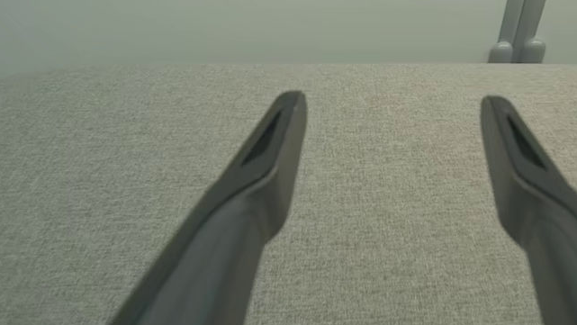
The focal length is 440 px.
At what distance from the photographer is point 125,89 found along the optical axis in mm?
325

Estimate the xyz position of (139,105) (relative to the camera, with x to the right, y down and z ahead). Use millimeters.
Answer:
(-95, -38, 307)

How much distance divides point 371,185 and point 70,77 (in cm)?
23.8

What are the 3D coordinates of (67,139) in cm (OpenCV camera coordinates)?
(-12.8, -1.5, 28.6)

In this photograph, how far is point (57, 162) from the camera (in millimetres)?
270

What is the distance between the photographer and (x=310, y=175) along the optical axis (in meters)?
0.245

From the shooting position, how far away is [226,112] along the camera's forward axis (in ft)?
0.963

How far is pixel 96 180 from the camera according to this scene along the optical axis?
25.7 centimetres

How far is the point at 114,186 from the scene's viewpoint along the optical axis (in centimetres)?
25.3

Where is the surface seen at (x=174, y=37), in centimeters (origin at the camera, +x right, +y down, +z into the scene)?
(-14.4, -15.9, 57.6)

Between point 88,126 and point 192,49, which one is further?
point 192,49

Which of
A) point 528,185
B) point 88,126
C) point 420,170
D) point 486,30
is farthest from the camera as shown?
point 486,30

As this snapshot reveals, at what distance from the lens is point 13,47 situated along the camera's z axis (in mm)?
587

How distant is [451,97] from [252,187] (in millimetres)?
248

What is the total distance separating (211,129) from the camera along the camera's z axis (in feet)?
0.926

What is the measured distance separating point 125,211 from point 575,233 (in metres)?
0.211

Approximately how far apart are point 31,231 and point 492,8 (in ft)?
1.747

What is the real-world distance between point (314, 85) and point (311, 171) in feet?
0.300

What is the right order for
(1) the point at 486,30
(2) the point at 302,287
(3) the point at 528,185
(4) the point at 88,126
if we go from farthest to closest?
(1) the point at 486,30, (4) the point at 88,126, (2) the point at 302,287, (3) the point at 528,185

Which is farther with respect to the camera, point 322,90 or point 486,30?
point 486,30

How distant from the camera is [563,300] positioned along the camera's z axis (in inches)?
2.55

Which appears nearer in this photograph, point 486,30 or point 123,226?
point 123,226

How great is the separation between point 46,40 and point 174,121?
388 mm
